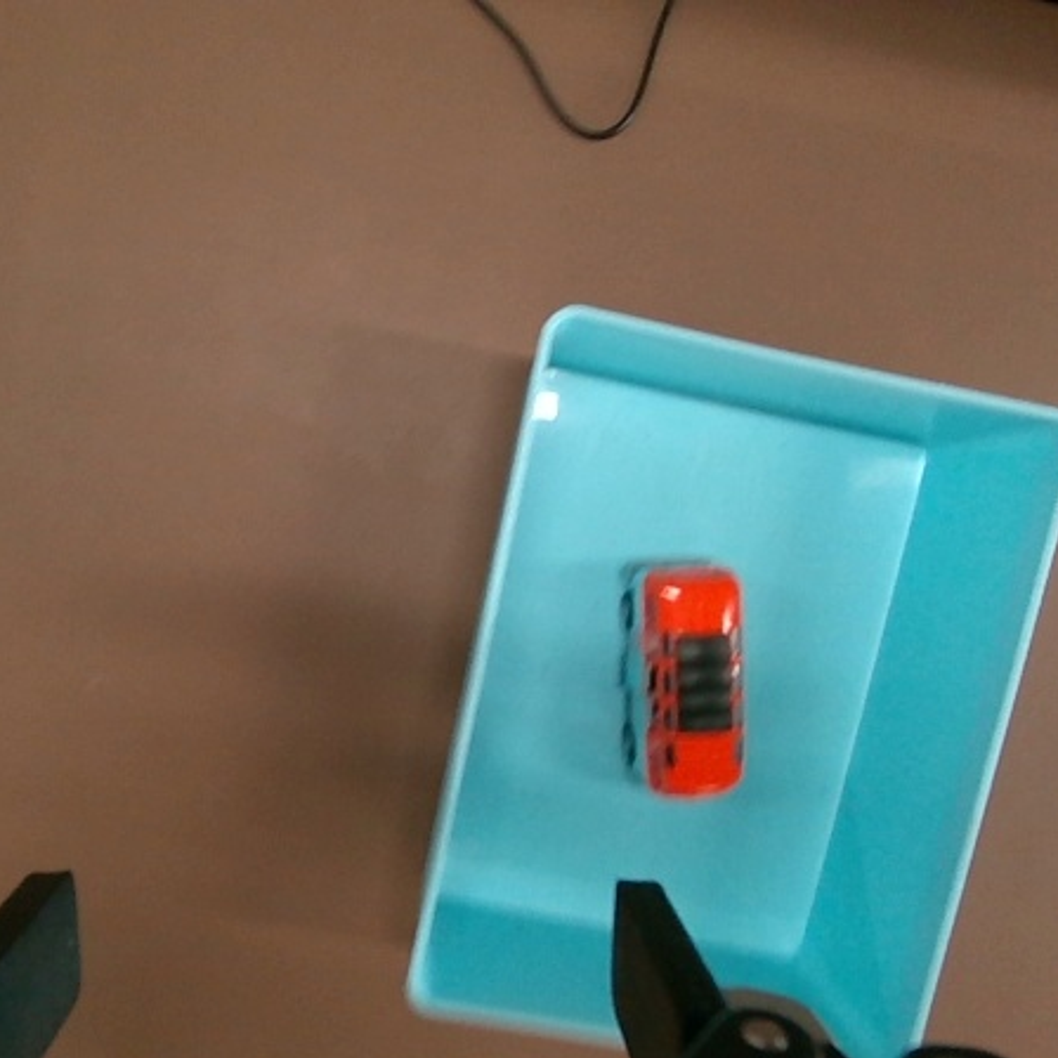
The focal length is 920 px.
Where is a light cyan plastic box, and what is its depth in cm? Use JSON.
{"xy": [884, 508], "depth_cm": 49.4}
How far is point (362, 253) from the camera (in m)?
0.477
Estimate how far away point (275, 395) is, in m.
0.483
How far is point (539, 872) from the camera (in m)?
0.510
